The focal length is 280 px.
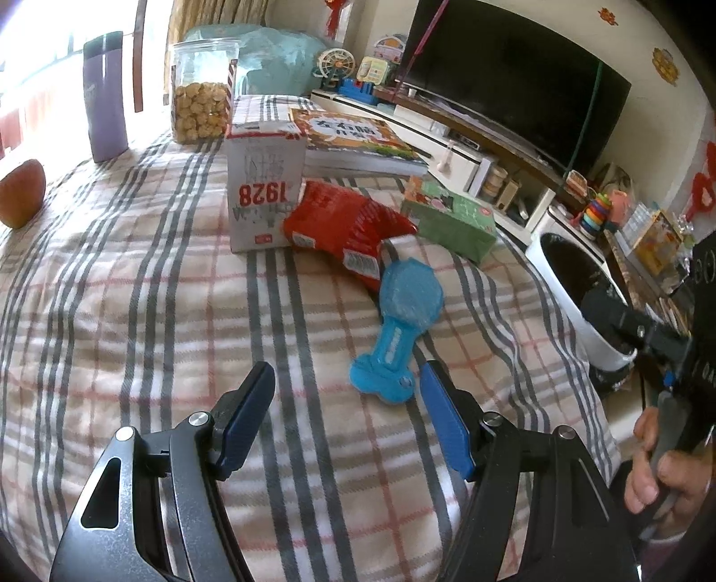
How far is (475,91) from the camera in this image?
1052 mm

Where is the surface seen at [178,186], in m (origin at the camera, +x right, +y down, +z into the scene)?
(-0.165, -0.107, 0.224)

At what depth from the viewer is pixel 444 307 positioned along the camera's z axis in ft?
0.629

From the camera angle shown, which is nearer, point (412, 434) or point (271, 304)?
point (412, 434)

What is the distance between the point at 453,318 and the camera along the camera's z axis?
0.188 m

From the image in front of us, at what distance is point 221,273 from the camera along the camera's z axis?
166 mm

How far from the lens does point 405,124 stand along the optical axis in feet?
4.104

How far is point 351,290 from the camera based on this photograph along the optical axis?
7.02 inches

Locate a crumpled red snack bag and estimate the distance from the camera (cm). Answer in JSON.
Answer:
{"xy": [345, 220], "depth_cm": 15.9}

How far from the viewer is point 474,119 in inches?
44.57

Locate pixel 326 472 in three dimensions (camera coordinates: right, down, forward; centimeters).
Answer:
(-0.9, 8.5, 11.2)

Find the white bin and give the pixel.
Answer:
[564,287]

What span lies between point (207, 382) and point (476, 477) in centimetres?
12.9

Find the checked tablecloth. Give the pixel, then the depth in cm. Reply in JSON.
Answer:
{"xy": [134, 291], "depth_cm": 14.0}

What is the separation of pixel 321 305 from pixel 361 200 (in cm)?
6.9

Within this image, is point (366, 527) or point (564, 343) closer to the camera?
point (366, 527)

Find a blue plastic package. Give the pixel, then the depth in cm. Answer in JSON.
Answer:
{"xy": [403, 309], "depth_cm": 16.6}

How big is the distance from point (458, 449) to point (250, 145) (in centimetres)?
16.7

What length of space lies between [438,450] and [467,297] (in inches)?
4.73

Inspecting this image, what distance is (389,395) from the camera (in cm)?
13.5
